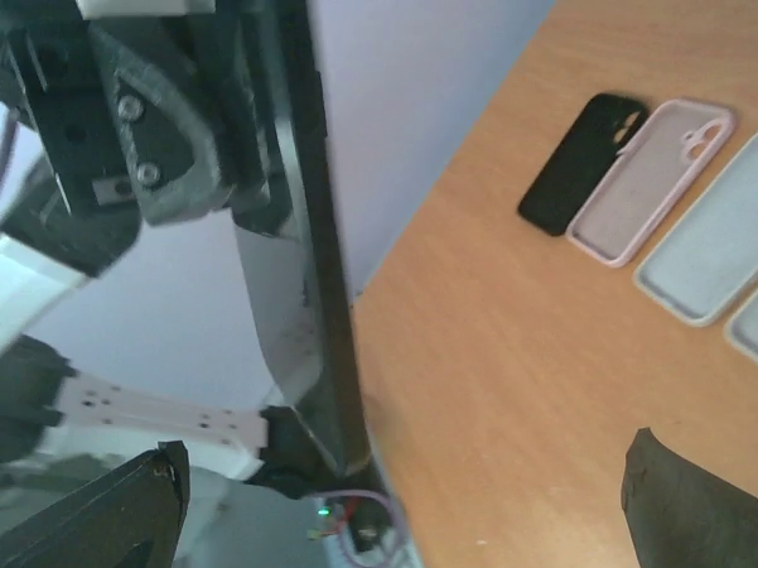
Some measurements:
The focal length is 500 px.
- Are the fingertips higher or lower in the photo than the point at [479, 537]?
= higher
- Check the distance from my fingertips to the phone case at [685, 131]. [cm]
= 44.8
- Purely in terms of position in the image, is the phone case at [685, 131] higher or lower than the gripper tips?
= higher
